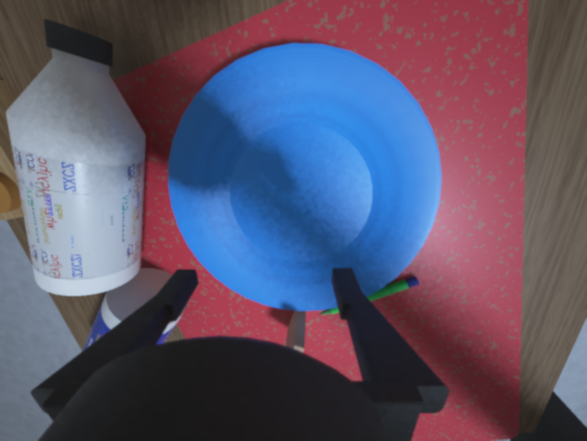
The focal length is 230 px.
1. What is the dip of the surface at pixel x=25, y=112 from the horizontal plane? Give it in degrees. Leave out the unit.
33
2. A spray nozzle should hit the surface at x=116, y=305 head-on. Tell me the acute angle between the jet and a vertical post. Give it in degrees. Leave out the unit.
90
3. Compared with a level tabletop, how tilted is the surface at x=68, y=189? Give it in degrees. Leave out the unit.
28
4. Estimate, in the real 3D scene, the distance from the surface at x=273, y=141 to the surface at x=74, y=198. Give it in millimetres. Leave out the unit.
136
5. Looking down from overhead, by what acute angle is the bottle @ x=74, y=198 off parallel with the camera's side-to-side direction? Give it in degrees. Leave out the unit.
74
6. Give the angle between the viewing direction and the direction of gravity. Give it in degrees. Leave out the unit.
22
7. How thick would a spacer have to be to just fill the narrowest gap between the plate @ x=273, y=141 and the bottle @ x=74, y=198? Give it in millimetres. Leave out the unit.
18
